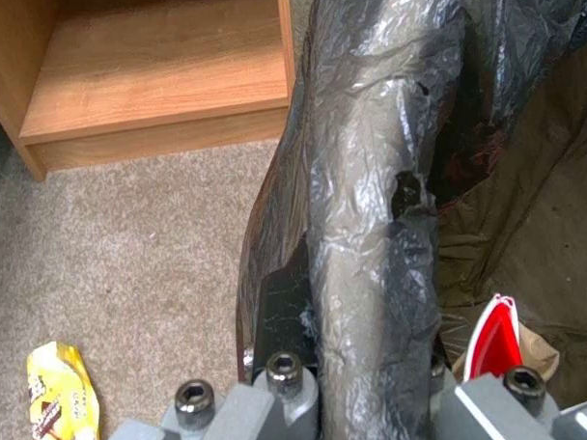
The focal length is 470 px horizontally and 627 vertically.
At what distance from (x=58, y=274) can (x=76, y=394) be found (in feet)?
0.453

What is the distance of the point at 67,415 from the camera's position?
0.486 metres

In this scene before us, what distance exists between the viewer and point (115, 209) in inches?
24.59

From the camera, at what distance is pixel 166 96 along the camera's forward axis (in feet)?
2.189

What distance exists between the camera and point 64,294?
0.570 m

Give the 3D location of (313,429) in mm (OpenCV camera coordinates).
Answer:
(4, 36, 106)

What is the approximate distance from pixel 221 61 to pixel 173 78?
0.236 feet

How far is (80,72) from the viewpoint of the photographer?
69.1 centimetres

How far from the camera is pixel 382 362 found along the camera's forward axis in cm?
9.8

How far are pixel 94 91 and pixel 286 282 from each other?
2.091ft

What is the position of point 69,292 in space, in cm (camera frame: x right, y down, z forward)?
(-27.3, 6.7, 57.0)

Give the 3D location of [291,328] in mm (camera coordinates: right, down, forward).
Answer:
(-1, 21, 121)

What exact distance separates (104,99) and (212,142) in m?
0.161

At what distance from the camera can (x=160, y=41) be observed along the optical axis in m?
0.716

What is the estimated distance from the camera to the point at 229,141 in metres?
0.674

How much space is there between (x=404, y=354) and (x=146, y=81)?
65.3cm

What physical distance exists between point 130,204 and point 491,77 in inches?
22.42

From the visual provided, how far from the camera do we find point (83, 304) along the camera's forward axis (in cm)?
56.2
